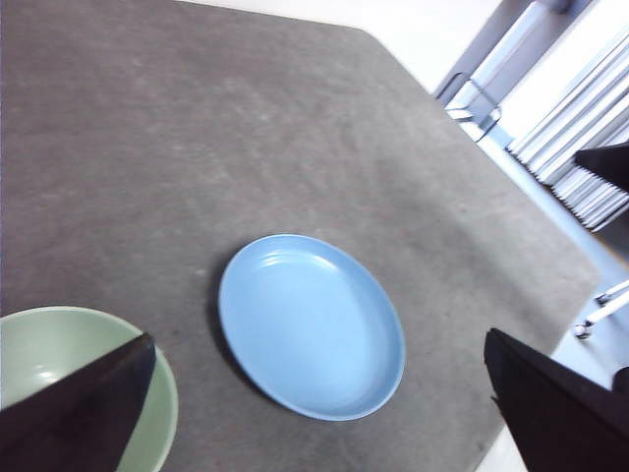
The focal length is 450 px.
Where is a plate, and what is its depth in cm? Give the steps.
Pixel: (312, 325)
Edge pixels: (236, 253), (385, 402)
Size in the image = √((385 − 236)² + (402 − 253)²) = 211 px
True size ≈ 20.0 cm
Depth = focal length × true size ÷ size in the image = 450 × 20.0 ÷ 211 = 42.7 cm
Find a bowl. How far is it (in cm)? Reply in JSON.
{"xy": [74, 340], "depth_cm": 31.0}
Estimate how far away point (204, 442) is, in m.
0.34
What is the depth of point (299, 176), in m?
0.61
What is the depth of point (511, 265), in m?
0.74
